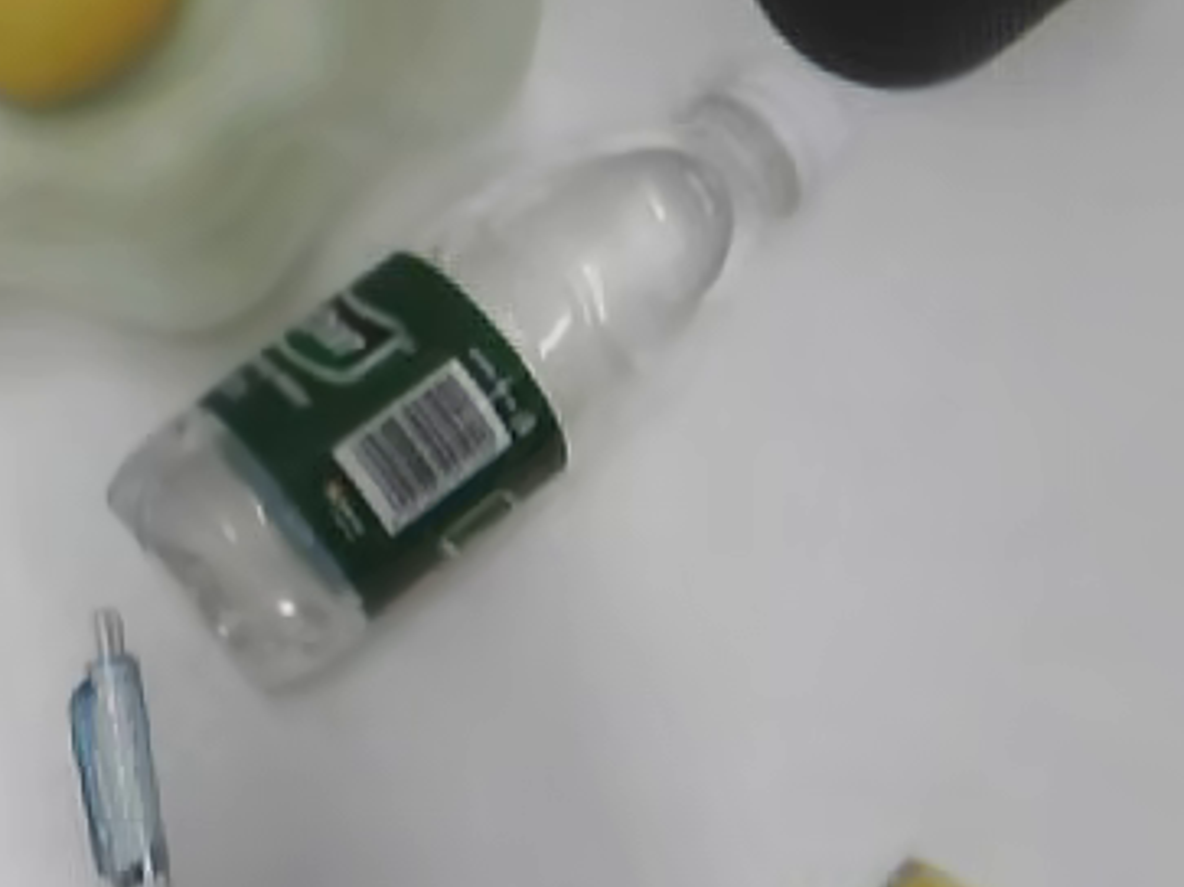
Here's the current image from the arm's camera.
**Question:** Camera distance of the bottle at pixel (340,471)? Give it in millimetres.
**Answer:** 306 millimetres

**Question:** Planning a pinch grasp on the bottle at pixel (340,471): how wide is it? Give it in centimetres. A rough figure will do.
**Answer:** 5 centimetres

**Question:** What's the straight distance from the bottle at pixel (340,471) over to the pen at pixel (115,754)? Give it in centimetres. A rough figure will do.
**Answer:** 9 centimetres

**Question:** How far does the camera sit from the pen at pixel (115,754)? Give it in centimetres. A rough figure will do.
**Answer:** 35 centimetres

